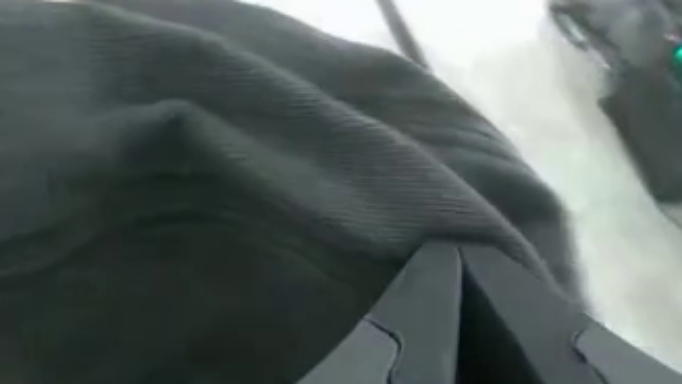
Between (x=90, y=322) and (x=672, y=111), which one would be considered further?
(x=672, y=111)

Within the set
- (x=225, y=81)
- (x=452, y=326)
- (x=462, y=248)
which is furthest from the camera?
(x=225, y=81)

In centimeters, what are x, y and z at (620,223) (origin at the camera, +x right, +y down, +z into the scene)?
(92.0, 10.2, 216.6)

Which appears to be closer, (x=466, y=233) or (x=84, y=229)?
(x=466, y=233)

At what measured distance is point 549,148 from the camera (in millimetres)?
2119

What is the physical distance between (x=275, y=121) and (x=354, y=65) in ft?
0.10

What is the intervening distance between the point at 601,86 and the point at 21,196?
2.65m

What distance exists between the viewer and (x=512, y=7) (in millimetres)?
2401

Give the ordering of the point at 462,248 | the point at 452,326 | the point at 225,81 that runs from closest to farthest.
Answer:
the point at 452,326 < the point at 462,248 < the point at 225,81

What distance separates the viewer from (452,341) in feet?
0.23

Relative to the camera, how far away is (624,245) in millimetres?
2119

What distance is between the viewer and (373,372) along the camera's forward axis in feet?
0.21

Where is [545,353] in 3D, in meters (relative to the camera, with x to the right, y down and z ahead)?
(0.020, 0.016, 0.067)

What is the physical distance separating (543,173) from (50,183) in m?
2.02

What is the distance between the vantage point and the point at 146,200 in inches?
5.47

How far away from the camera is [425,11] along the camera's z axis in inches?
81.49

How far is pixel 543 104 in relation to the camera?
2.22 meters

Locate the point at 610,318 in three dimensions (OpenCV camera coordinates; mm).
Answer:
(772, 362, 1907)

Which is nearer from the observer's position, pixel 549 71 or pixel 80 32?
pixel 80 32

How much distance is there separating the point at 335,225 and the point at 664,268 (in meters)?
2.35

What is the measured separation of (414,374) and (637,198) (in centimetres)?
246.0

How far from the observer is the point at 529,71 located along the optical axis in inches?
89.16
